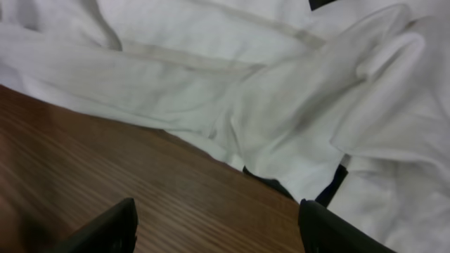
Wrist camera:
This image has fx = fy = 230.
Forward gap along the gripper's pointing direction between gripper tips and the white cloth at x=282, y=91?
approximately 94 mm

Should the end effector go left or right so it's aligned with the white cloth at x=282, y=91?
right

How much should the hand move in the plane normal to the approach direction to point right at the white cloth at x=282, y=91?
right: 44 mm, up: 24 mm

